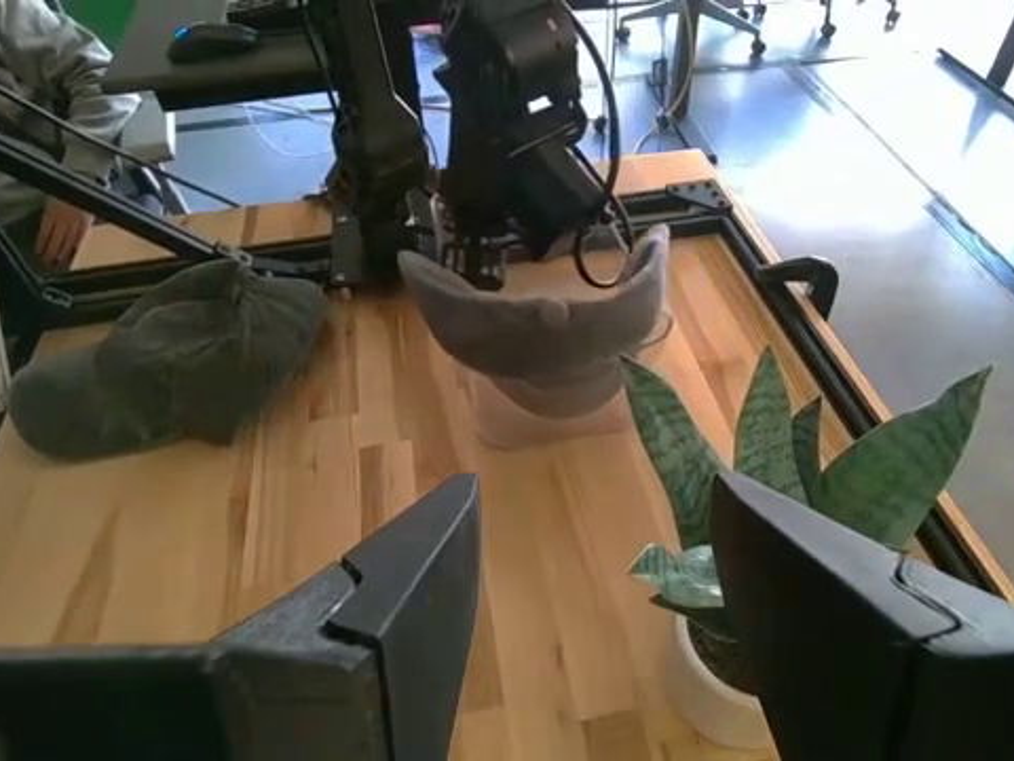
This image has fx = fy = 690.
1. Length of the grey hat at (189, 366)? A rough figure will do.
11 inches
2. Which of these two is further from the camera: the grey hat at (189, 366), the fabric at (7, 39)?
the fabric
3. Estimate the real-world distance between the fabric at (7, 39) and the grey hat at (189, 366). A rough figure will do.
49 inches
